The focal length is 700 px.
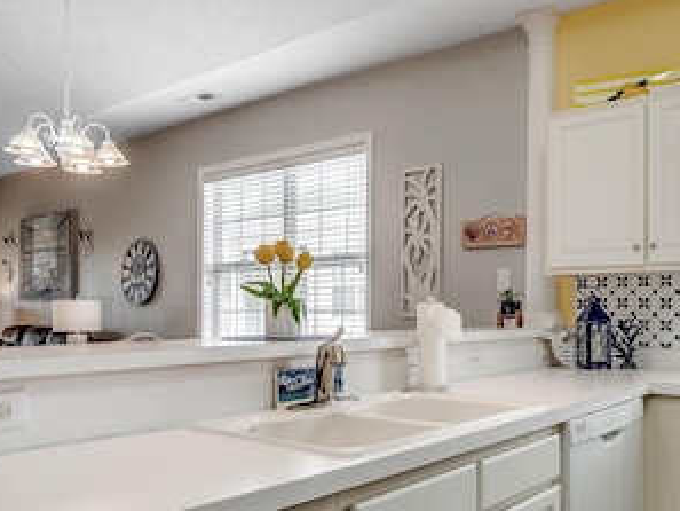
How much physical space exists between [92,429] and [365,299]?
289 cm

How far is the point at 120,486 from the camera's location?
1.25 meters

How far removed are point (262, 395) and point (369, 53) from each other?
267cm

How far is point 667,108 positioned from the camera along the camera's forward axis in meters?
2.71

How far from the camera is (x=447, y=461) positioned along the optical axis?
5.23 feet

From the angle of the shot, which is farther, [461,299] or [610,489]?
[461,299]

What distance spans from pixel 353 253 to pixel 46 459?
317 centimetres

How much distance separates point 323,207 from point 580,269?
2198 millimetres

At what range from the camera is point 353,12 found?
3.54 metres

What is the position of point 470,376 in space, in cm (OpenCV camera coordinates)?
(53, 49, 276)

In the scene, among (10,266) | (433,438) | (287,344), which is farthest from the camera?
(10,266)

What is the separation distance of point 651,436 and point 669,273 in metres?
0.84

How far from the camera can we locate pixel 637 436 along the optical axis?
242 centimetres

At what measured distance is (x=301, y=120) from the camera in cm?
493

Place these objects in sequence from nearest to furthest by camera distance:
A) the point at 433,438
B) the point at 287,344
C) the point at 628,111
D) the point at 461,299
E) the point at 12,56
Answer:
the point at 433,438
the point at 287,344
the point at 628,111
the point at 461,299
the point at 12,56

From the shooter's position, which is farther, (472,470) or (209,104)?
(209,104)

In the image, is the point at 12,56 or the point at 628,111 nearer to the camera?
the point at 628,111

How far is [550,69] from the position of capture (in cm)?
344

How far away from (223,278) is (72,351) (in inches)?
156

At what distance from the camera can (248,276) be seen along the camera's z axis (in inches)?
214

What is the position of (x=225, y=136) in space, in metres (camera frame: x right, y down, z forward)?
(-0.85, -0.91, 5.59)

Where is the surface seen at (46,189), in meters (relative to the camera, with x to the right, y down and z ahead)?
(-2.99, -0.69, 7.84)

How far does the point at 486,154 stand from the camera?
372 centimetres
